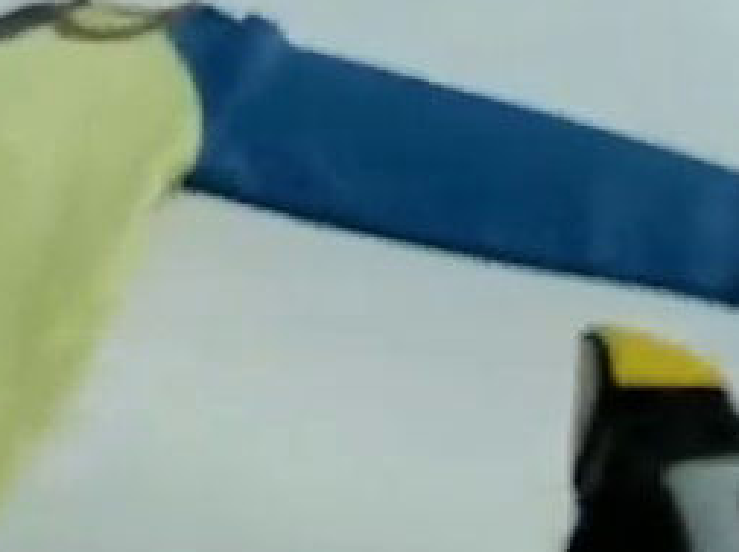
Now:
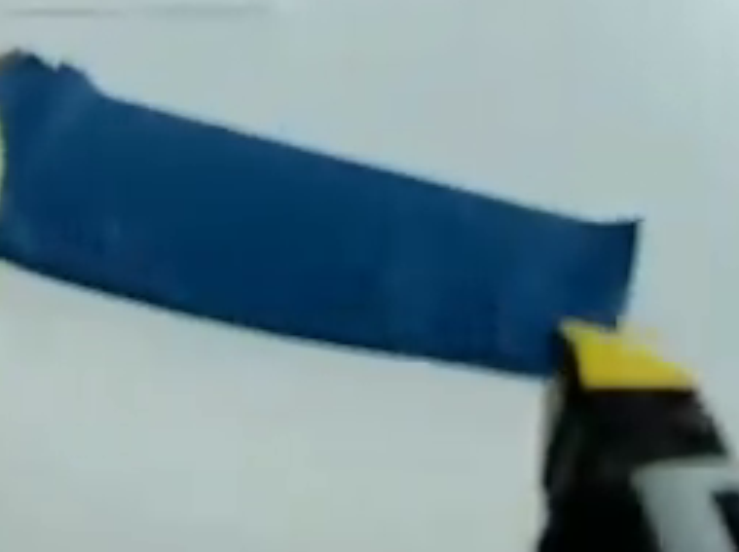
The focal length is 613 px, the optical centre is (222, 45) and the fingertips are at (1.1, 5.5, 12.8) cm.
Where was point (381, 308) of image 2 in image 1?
[589, 240]
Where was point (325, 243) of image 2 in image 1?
[531, 183]
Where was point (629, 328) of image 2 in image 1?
out of view
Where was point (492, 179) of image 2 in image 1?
[667, 134]
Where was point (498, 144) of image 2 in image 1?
[667, 105]
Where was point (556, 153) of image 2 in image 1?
[717, 116]
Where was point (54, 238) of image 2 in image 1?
[269, 175]
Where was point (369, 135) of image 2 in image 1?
[551, 90]
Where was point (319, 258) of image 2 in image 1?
[528, 195]
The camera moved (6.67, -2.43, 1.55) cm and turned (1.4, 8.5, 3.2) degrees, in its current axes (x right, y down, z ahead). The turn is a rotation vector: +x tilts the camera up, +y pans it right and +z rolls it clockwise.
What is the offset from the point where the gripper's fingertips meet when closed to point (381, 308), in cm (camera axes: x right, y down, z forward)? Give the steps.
In image 1: (589, 240)
Lens distortion: too large to triangulate
Estimated depth ≈ 22.9 cm
Right of the camera ≈ 6.5 cm
Down from the camera ≈ 10.8 cm
From the fingertips = (right, down, depth) - fingertips = (6.5, 10.8, 22.9) - (1.1, 5.5, 12.8) = (5.4, 5.3, 10.1) cm
If I closed now, would that point be between the fingertips? no
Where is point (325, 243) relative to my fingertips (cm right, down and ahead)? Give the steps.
In image 1: (531, 183)
Lens distortion: too large to triangulate
Estimated depth ≈ 26.7 cm
Right of the camera ≈ 4.7 cm
Down from the camera ≈ 9.1 cm
From the fingertips = (right, down, depth) - fingertips = (4.7, 9.1, 26.7) - (1.1, 5.5, 12.8) = (3.6, 3.6, 13.9) cm
If I closed now, would that point be between the fingertips? no
